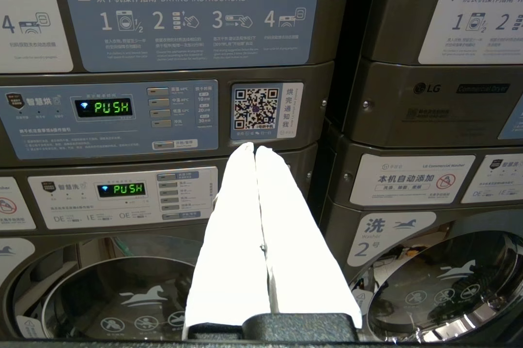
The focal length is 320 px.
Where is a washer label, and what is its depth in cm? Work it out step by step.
Location: (409, 180)
Opposite edges: (355, 179), (463, 180)
Size in the image = √((463 - 355)² + (180 - 179)²) = 108 px
True size ≈ 19.3 cm
Depth = focal length × true size / size in the image = 320 × 19.3 / 108 = 57.2 cm
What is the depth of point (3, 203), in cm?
49.0
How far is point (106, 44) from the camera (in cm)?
36.9
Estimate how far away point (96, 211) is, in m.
0.507
